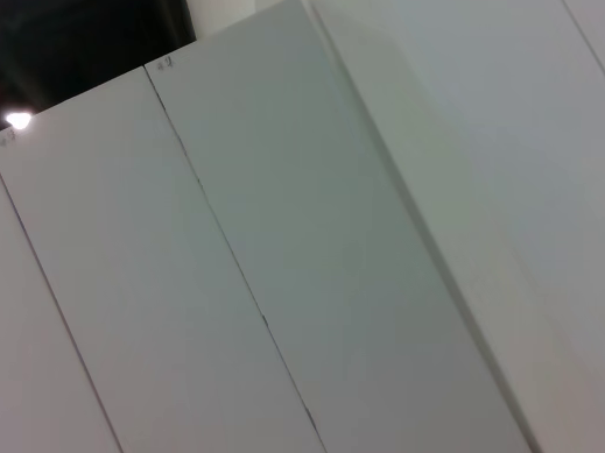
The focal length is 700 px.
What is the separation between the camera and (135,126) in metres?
1.539

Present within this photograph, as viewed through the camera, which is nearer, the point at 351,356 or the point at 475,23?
the point at 475,23

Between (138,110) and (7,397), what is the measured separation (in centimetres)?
64.9

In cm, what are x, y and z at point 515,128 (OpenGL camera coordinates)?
(24.7, 11.3, -80.9)

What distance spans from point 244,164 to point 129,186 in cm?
24.7

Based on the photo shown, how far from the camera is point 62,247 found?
1507 mm

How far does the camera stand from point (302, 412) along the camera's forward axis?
4.695ft

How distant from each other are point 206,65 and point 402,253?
590mm

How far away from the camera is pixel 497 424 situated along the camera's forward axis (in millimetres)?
1398

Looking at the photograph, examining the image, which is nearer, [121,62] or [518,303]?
[518,303]

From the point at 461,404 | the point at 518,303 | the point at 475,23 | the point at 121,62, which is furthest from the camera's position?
the point at 121,62

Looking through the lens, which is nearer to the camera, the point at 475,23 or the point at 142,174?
the point at 475,23

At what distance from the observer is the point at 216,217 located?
1496mm

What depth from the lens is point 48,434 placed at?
1451 mm

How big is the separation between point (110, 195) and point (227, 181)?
0.251 m

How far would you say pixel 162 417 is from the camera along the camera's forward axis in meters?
1.446

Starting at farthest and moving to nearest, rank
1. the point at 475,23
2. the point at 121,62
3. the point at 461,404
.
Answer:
the point at 121,62
the point at 461,404
the point at 475,23

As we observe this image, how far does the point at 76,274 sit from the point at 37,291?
85 mm

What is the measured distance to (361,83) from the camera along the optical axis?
141.7cm

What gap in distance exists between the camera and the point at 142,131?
1.536 m

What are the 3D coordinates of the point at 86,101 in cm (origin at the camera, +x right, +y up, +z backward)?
(-46.8, 27.2, -155.8)

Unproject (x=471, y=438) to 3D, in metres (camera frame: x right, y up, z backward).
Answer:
(0.335, -0.420, -1.400)

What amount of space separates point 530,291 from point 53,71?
4192mm
